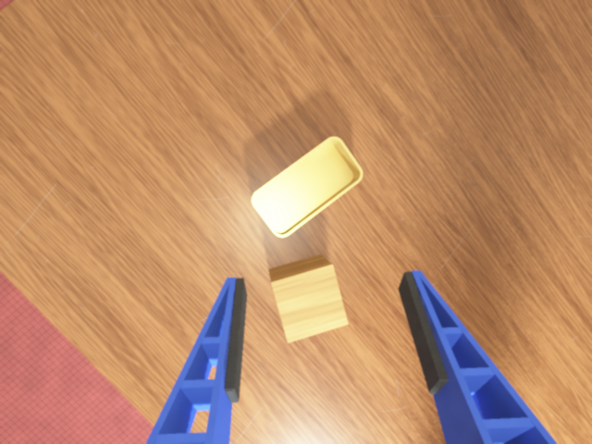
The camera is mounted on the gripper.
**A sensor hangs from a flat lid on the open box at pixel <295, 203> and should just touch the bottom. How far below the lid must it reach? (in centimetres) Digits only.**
2

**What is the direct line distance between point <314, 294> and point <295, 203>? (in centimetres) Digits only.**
8

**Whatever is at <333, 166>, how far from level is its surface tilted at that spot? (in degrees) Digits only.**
0

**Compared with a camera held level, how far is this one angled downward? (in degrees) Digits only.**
82

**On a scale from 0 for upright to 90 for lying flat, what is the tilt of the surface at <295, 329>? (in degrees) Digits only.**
90

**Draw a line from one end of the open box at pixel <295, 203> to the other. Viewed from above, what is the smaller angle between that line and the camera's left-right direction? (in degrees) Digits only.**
36

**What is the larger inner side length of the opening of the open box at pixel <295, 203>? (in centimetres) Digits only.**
8

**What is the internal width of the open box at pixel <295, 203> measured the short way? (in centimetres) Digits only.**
4

